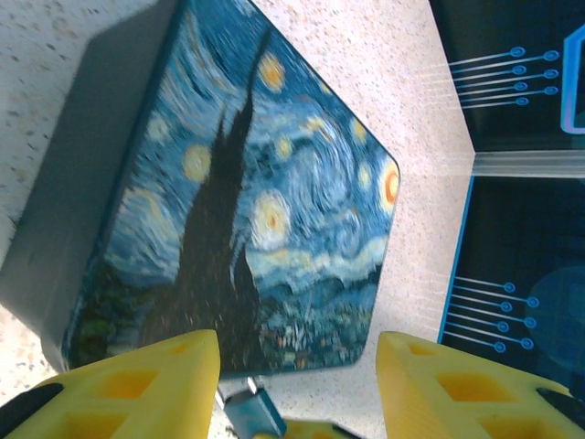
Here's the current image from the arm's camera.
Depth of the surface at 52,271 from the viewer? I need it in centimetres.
About 10.2 centimetres from the camera.
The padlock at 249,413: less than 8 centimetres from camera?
no
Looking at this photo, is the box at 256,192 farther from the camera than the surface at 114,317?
yes
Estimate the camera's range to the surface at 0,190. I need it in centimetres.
13.1 centimetres from the camera.
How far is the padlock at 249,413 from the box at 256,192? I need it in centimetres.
They're about 11.0 centimetres apart.
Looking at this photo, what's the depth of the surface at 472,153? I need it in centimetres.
Depth: 71.0 centimetres.
